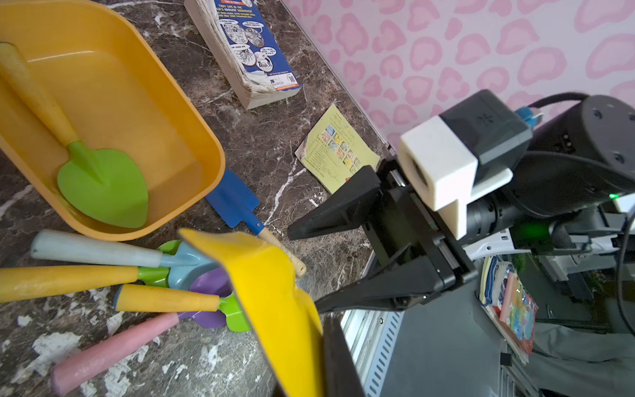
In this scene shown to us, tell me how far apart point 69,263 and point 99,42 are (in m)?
0.252

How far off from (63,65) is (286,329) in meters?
0.415

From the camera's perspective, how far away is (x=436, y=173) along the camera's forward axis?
10.9 centimetres

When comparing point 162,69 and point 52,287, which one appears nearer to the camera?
point 52,287

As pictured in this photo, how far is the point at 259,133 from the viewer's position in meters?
0.437

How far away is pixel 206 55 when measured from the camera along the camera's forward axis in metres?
0.415

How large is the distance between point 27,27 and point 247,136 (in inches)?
10.13

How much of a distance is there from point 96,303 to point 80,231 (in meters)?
0.090

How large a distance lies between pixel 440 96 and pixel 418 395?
0.613 metres

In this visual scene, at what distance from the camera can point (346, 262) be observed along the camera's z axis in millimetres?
472

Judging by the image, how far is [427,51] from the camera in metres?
0.567

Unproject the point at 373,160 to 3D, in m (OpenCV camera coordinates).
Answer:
(0.136, -0.087, 0.600)

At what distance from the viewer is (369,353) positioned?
44.4cm

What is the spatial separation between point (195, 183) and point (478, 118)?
336mm

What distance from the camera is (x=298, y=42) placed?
22.02 inches

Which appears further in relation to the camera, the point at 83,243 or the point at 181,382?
the point at 181,382

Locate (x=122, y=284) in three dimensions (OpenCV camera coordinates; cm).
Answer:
(-20.6, 8.5, 26.6)

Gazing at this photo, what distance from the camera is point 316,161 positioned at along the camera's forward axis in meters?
0.491

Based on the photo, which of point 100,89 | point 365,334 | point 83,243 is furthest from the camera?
point 365,334

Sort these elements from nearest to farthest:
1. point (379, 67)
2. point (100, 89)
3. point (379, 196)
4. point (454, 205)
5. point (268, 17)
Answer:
point (454, 205) → point (379, 196) → point (100, 89) → point (268, 17) → point (379, 67)

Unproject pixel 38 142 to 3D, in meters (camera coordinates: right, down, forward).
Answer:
(-0.297, -0.056, 0.262)

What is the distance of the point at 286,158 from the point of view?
0.457 meters

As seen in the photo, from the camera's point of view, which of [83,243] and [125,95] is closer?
[83,243]
